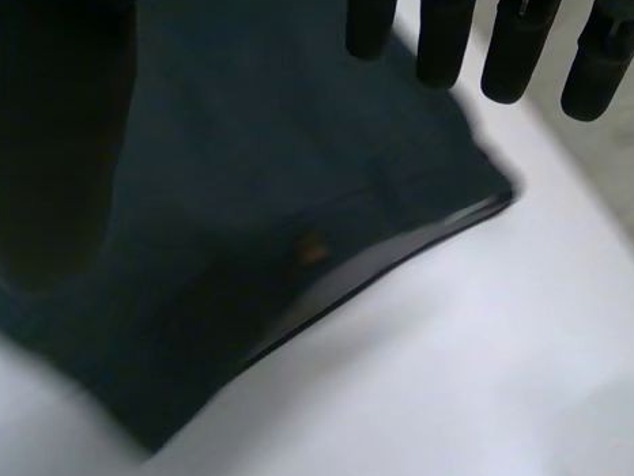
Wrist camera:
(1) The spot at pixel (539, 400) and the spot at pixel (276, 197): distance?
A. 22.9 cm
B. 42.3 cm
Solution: A. 22.9 cm
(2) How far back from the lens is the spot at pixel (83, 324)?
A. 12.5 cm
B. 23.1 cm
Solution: B. 23.1 cm
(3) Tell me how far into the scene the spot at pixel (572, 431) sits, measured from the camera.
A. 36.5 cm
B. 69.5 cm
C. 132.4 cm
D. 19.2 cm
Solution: A. 36.5 cm
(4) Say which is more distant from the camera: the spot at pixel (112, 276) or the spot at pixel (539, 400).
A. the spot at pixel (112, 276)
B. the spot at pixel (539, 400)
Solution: B. the spot at pixel (539, 400)
